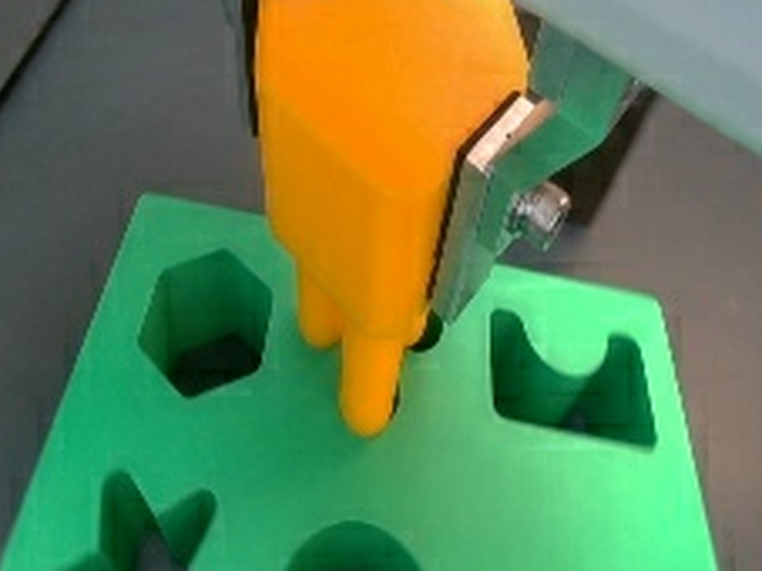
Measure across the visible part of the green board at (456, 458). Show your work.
True span ≈ 22.8 cm
Opposite edges: (41, 458), (689, 458)
Span in the image = 689 - 41 = 648 px
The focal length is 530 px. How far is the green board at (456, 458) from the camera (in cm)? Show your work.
Depth = focal length · true span / span in the image = 530 · 22.8 / 648 = 18.6 cm
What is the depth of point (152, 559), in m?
0.208
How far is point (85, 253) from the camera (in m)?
0.277
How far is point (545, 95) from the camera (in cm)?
9.4
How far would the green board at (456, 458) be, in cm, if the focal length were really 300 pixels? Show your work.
Depth = focal length · true span / span in the image = 300 · 22.8 / 648 = 10.6 cm
